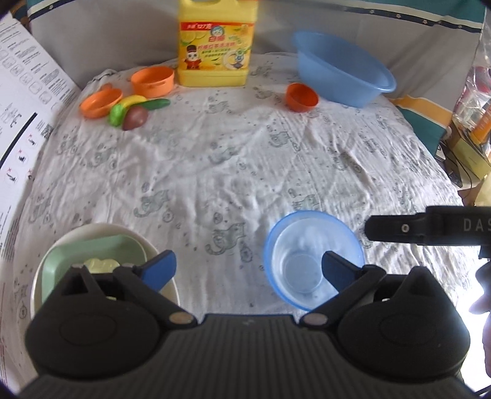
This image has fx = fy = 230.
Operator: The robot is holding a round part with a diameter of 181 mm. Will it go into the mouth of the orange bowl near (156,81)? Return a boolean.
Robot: false
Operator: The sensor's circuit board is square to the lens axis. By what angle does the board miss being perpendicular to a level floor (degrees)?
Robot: 55
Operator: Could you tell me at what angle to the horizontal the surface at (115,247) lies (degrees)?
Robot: 21
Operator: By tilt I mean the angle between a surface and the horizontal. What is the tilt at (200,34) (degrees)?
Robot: 88
